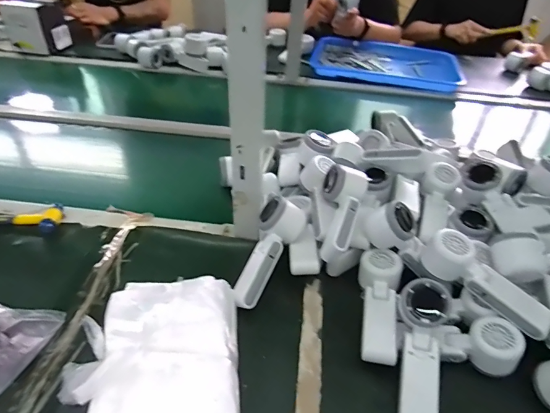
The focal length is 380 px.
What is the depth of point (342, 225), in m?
0.542
